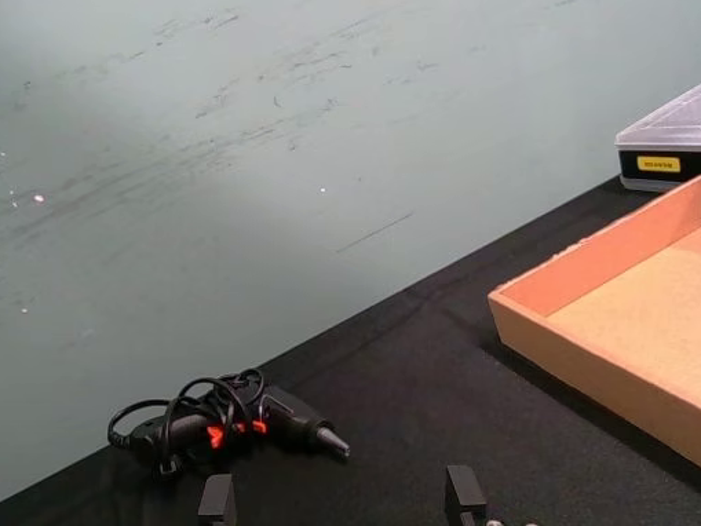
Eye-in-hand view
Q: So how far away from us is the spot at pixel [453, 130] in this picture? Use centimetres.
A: Approximately 77.2 centimetres
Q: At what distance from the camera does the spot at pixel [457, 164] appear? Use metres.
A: Approximately 0.791 metres
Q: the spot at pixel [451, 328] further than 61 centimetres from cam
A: No
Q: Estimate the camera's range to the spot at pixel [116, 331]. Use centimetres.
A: Approximately 68.0 centimetres
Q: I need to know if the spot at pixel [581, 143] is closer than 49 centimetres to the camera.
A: No
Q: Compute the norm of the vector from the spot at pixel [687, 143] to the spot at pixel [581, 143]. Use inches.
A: Approximately 16.8 inches
